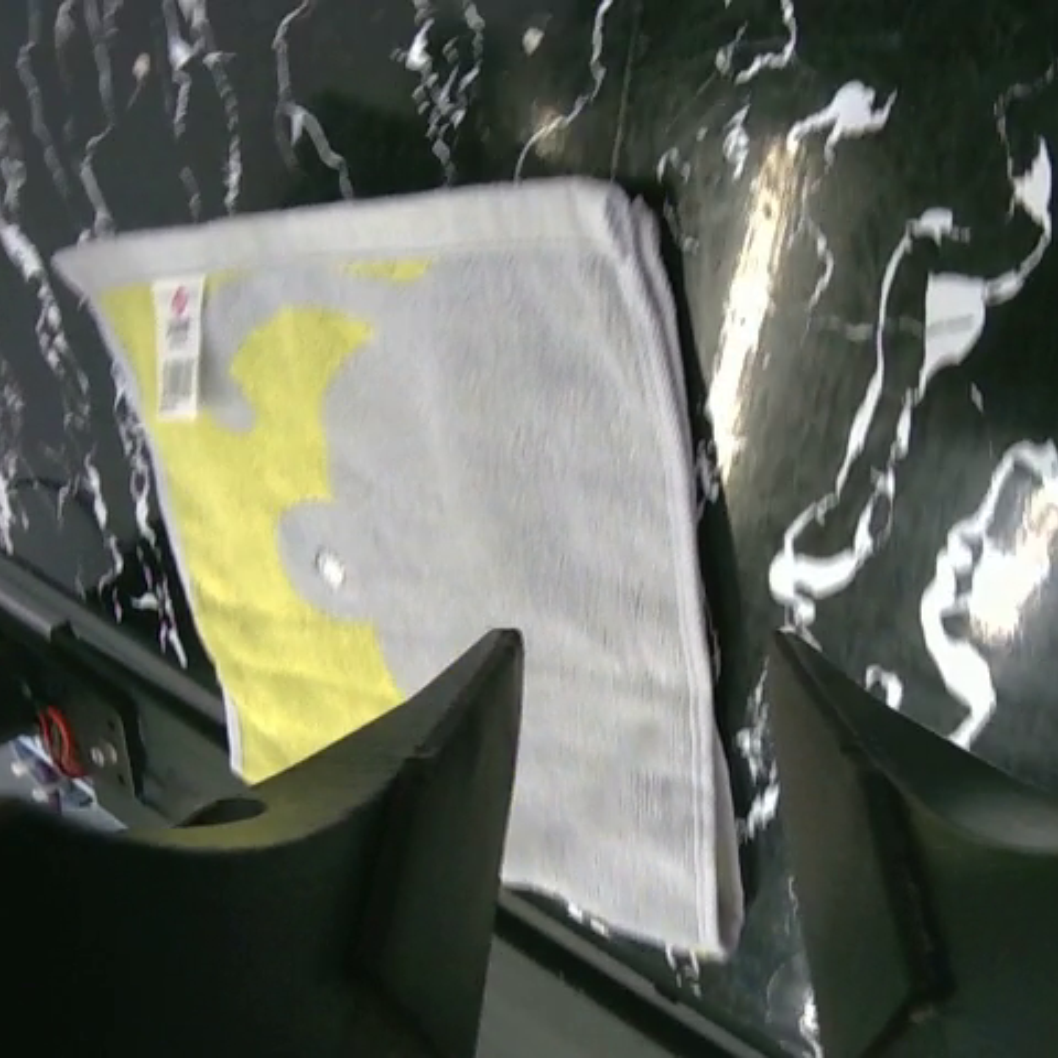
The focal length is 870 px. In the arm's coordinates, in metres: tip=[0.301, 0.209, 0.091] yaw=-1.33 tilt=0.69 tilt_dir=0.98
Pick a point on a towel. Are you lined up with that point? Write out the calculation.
Towel: at (411, 406)
Where the gripper would land if lowered straight down: (811, 503)
Gap right in the image ~ -0.124 m
Gap up in the image ~ 0.014 m
Image right, in the arm's axes = (cos(yaw), sin(yaw)) = (cos(-1.33), sin(-1.33)) = (0.238, -0.971)
Image up, in the arm's axes = (-sin(yaw), cos(yaw)) = (0.971, 0.238)
Move = gap right * image right + gap up * image up = -0.124 * (0.238, -0.971) + 0.014 * (0.971, 0.238) = (-0.016, 0.124) m
Goal = tip + move = (0.301, 0.209) + (-0.016, 0.124) = (0.285, 0.333) m
Distance to move = sqrt((-0.016)**2 + 0.124**2) = 0.125 m
Lined up (within 0.02 m)? 0.125 >= 0.02, so no
